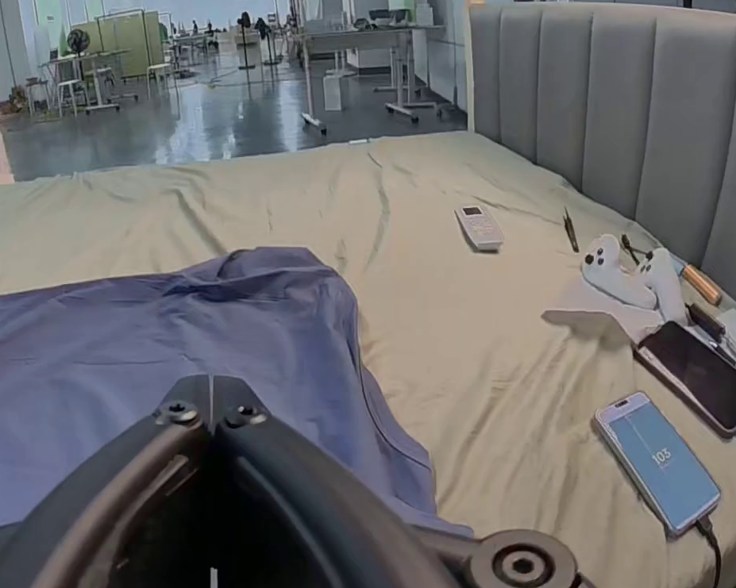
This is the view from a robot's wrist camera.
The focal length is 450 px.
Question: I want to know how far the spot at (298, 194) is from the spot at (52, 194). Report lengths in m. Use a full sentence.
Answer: The direct distance between the spot at (298, 194) and the spot at (52, 194) works out to 0.617 m.

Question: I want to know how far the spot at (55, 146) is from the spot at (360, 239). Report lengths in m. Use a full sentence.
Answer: The direct distance between the spot at (55, 146) and the spot at (360, 239) works out to 4.022 m.

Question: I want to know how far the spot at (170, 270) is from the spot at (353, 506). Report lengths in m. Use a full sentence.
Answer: The direct distance between the spot at (170, 270) and the spot at (353, 506) works out to 0.609 m.

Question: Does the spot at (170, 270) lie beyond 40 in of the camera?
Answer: No

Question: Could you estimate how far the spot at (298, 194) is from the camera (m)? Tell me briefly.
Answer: The spot at (298, 194) sits 0.869 m from the camera.

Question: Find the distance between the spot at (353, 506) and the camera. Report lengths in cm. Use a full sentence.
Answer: From the lens, the spot at (353, 506) is about 7.4 cm away.

